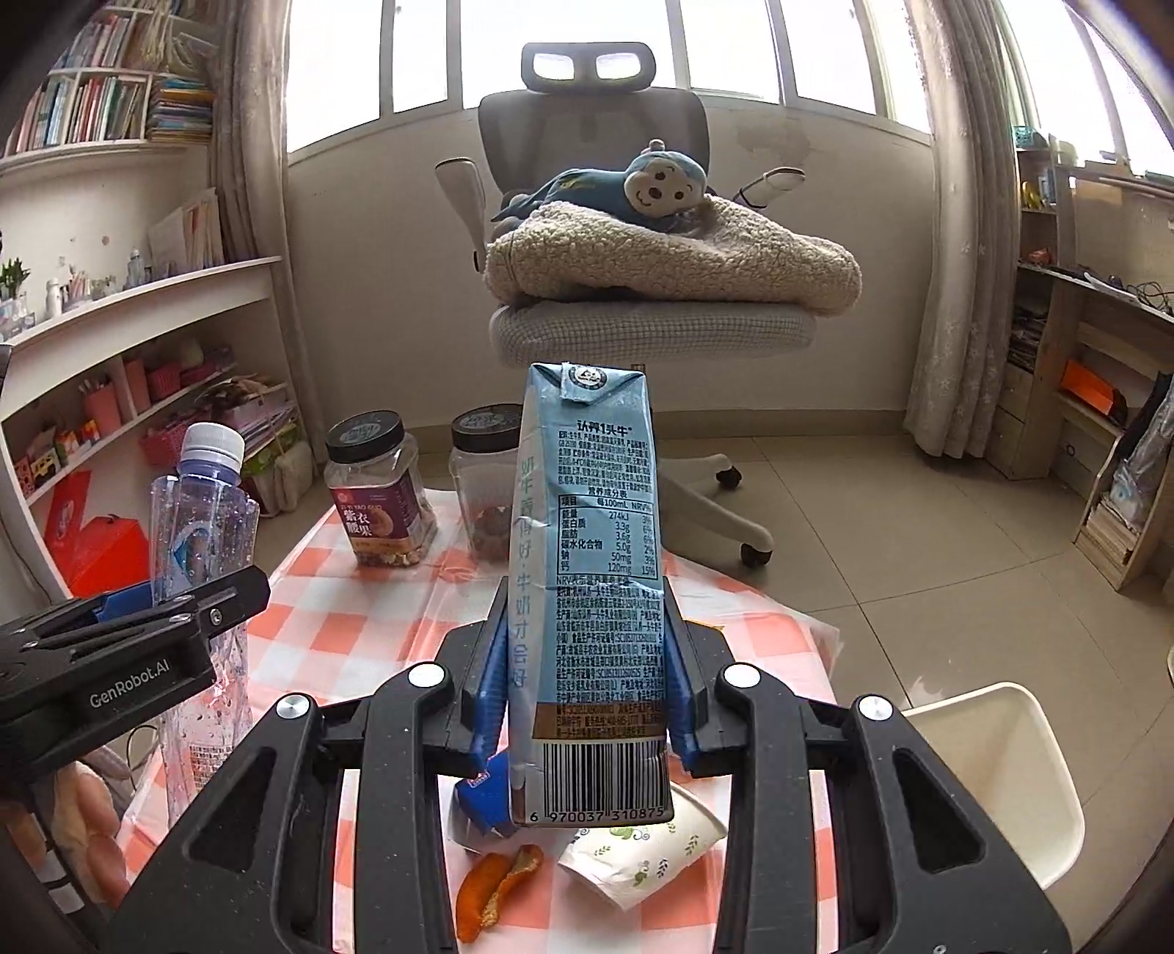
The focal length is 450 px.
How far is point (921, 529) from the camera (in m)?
0.880
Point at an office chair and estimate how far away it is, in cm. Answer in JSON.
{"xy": [646, 323], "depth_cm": 51.0}
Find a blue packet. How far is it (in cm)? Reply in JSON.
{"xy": [478, 800], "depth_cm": 21.3}
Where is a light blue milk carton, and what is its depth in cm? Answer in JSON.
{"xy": [587, 573], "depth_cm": 9.8}
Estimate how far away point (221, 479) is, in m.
0.139
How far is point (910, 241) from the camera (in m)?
1.033
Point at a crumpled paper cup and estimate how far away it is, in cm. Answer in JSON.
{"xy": [646, 843], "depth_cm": 19.0}
